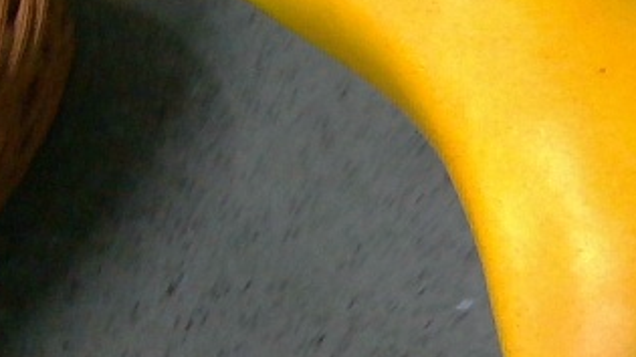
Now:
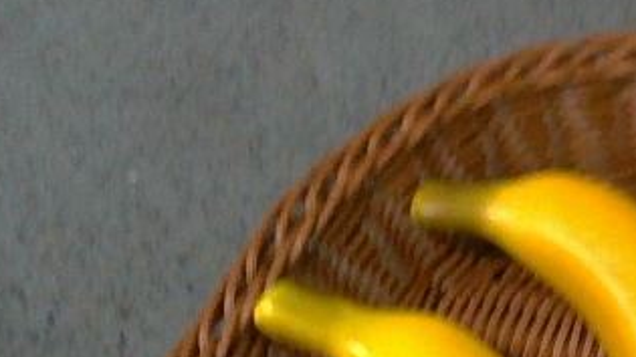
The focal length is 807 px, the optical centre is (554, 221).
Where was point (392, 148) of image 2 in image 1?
out of view
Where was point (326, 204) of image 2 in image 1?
out of view
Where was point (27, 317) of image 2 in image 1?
out of view
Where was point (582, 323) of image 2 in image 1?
out of view
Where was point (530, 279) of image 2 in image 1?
out of view
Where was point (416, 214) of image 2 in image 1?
out of view
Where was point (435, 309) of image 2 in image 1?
out of view
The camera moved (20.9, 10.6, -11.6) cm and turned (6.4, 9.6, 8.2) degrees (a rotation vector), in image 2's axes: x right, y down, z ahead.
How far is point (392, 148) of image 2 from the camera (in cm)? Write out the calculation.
Same point in image 1: out of view, so can't triangulate
Estimated depth ≈ 26.1 cm
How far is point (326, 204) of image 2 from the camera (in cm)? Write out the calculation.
Same point in image 1: out of view, so can't triangulate
Estimated depth ≈ 25.0 cm
